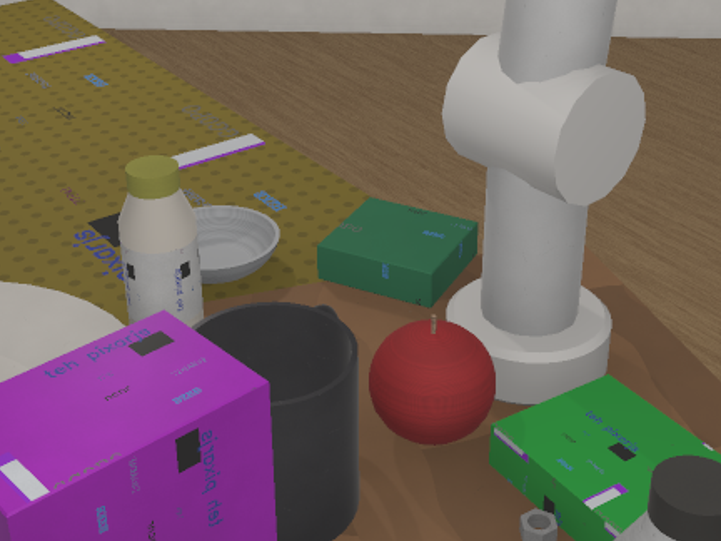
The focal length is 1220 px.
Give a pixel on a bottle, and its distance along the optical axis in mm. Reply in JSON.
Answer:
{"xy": [159, 242], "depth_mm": 683}

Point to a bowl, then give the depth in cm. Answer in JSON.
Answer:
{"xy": [232, 242], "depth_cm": 82.1}

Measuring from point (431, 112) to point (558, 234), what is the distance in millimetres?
1963

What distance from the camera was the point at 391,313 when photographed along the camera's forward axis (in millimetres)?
751

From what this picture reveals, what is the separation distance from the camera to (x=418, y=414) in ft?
1.998

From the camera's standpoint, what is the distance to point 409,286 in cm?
75.3

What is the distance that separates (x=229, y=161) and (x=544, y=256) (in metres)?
0.370

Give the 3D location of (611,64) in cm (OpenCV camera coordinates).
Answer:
(58.0, -47.6, 280.6)

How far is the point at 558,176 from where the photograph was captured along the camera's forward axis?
591 millimetres

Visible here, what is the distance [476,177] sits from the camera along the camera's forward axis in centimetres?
230.5

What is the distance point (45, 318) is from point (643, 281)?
1409 millimetres

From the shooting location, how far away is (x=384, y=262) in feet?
2.474

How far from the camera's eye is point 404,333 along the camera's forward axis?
62.6cm

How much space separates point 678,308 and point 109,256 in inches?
50.47

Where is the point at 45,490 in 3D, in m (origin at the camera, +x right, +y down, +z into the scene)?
(-0.101, 0.071, 0.395)

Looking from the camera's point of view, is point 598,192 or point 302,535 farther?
point 598,192

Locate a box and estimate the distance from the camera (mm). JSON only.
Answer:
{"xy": [398, 251], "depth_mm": 764}

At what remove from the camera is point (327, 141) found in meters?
2.452
